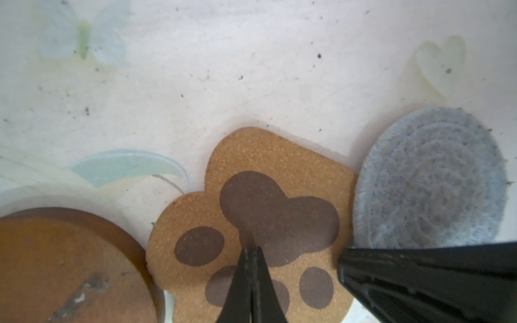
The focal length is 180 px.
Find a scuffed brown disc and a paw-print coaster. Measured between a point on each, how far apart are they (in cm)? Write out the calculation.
Scuffed brown disc: at (74, 275), depth: about 8.4 cm
Paw-print coaster: at (275, 201), depth: about 9.7 cm
Difference across the image: about 9.9 cm
Depth difference = 9.7 - 8.4 = 1.3 cm
Total distance = sqrt(difference across the image^2 + depth difference^2) = sqrt(9.9^2 + 1.3^2) = 10.0 cm
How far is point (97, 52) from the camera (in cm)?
8.8
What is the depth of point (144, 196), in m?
0.096
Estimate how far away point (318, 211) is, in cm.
10.0
